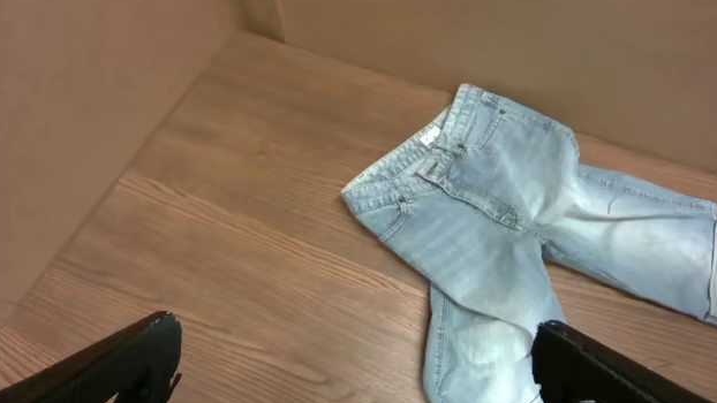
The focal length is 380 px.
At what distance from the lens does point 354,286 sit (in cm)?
55.6

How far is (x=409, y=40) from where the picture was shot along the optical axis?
65.1 cm

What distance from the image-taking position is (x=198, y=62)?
0.72 meters

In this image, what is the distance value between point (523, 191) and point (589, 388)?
0.58 meters

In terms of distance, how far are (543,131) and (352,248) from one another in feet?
1.20

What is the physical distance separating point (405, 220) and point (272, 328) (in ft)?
0.82

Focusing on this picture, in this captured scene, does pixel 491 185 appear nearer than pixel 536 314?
No

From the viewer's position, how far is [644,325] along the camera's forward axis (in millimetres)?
528

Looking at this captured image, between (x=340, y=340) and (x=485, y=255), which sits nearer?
(x=340, y=340)

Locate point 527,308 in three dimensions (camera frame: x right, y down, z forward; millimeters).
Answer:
(243, 154, 536)

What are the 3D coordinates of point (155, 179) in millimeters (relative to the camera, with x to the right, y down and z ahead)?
(-347, -38, 637)

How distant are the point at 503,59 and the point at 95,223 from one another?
2.350ft

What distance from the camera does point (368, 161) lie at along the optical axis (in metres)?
0.65

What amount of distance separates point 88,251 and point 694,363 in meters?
0.90

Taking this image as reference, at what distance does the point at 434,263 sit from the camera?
560 millimetres

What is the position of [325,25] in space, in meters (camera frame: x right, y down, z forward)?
(-0.061, -0.327, 0.695)

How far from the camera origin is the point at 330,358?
513 mm

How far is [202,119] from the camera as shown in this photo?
2.266ft

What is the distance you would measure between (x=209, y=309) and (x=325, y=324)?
0.563ft

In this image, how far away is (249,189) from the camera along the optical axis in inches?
24.71
